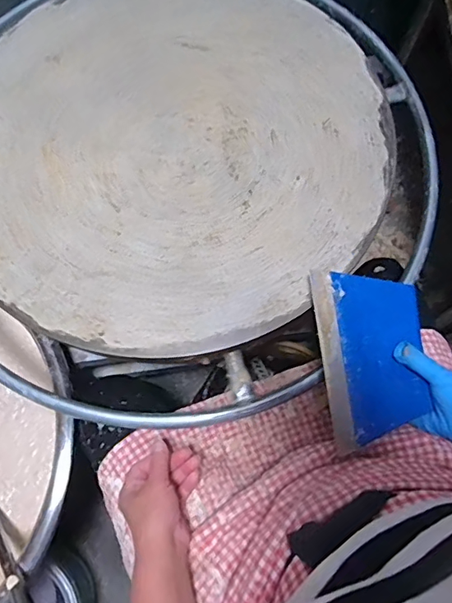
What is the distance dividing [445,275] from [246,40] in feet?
2.666

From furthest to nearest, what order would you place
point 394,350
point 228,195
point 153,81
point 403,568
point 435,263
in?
point 435,263 > point 153,81 > point 228,195 > point 394,350 > point 403,568

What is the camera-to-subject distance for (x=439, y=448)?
0.513 m

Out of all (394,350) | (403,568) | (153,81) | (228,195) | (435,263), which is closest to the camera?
(403,568)

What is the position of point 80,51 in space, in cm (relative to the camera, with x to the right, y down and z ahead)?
(-20.2, -34.6, 65.8)

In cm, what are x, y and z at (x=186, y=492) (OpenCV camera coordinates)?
(-4.4, 20.9, 53.4)

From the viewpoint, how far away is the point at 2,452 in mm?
724

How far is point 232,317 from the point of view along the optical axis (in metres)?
0.541

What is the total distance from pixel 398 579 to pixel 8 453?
0.616 m

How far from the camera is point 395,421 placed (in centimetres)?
52.5

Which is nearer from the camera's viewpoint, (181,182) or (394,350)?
(394,350)

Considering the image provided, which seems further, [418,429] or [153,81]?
[153,81]

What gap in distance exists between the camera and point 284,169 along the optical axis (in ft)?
1.962

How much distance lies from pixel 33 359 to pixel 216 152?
1.438 ft

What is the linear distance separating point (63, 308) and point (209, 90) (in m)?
0.345

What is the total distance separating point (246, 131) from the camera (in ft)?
2.024

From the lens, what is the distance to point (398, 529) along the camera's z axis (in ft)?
1.136

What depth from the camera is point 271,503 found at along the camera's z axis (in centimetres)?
53.0

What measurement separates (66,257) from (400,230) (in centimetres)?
87.3

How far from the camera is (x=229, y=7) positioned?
26.78 inches

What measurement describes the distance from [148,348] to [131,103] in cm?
33.5

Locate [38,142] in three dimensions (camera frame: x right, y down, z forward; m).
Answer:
(-0.240, -0.204, 0.613)

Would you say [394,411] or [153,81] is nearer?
[394,411]
